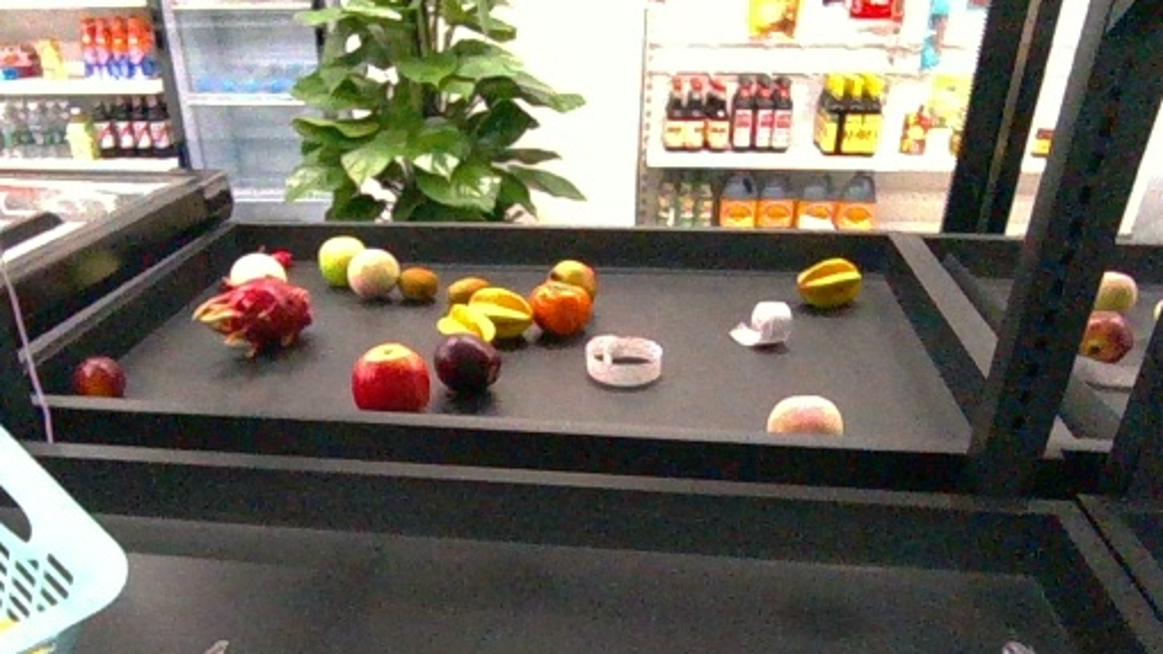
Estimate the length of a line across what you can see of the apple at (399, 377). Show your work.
Actual size ≈ 8.9 cm
Endpoints: (353, 377), (428, 377)
Size in pixels = 428 - 353 = 75 px
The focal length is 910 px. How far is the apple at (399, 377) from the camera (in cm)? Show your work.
Distance from the camera = focal length * actual size / size in pixels = 910 * 8.9 / 75 = 108.0 cm
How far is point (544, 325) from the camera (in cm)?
128.9
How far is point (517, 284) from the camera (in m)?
1.454
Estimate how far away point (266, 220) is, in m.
1.629
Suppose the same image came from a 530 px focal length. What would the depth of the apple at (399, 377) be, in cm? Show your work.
Distance from the camera = focal length * actual size / size in pixels = 530 * 8.9 / 75 = 62.9 cm
